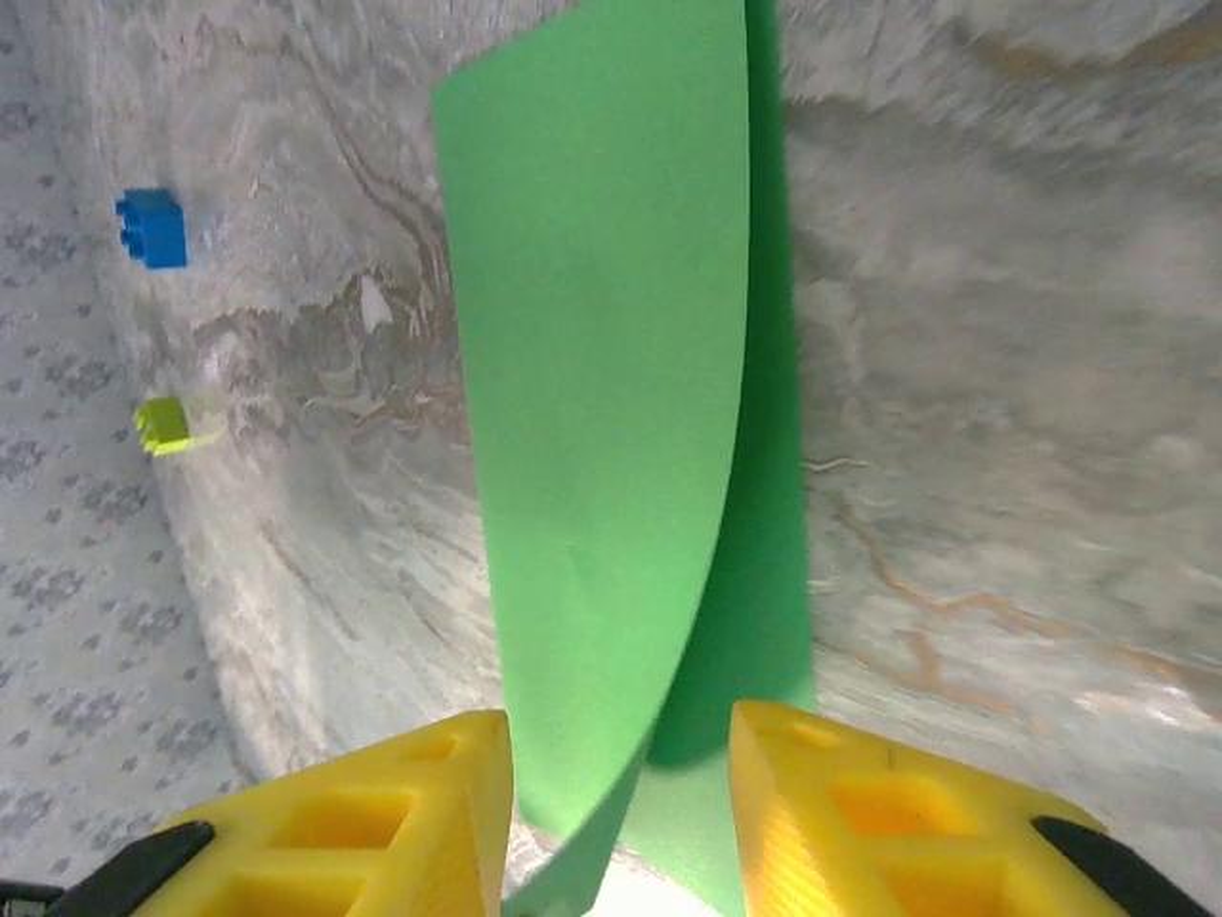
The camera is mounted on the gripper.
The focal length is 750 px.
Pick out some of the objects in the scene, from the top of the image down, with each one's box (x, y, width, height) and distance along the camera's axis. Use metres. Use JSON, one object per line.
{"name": "green paper sheet", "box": [433, 0, 380, 915], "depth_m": 0.145}
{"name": "blue toy block", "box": [115, 189, 72, 80], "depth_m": 0.377}
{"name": "lime green toy block", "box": [134, 397, 72, 60], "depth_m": 0.493}

